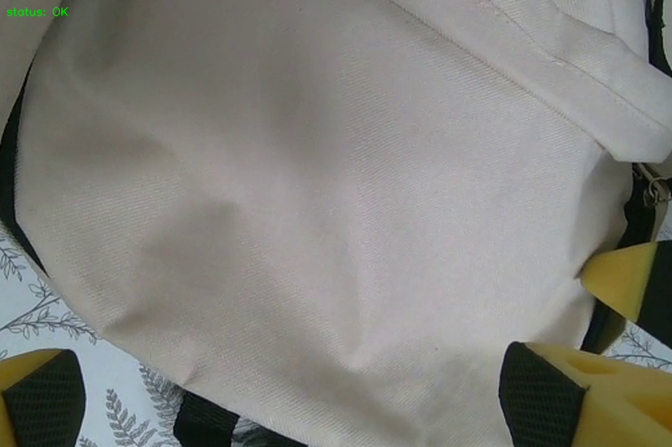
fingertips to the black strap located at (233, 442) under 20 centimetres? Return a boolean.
true
